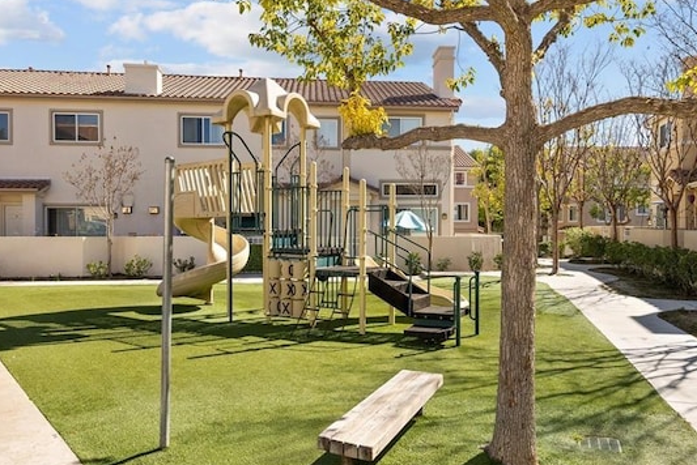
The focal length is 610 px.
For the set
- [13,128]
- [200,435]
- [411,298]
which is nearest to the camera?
[200,435]

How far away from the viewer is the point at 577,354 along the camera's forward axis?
9395 mm

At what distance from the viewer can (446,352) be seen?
31.9 feet

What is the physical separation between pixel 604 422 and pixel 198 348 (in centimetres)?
640

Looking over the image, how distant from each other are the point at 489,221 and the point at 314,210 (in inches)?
1436

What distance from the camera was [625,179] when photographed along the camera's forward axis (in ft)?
101

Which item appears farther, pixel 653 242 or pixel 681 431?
pixel 653 242

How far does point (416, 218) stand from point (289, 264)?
865 centimetres

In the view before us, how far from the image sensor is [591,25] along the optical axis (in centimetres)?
687

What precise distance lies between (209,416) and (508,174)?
394 cm

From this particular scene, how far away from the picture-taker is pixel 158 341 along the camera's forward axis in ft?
34.8

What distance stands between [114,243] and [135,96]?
6.85 m

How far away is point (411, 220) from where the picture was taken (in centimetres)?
1983

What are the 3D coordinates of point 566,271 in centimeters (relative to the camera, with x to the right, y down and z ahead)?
(888, 157, 2470)

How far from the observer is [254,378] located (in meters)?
8.10

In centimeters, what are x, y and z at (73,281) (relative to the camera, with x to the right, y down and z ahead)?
(-919, 164, 2077)

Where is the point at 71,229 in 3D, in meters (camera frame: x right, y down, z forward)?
(-11.47, -0.14, 25.67)

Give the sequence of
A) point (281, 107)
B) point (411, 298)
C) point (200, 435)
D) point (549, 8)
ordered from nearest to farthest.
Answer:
point (549, 8)
point (200, 435)
point (411, 298)
point (281, 107)

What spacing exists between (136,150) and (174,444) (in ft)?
71.7

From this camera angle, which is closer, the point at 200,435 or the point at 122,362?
the point at 200,435

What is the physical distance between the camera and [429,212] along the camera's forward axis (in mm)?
27118

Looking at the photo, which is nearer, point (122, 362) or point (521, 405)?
point (521, 405)

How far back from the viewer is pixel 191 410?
6652 mm
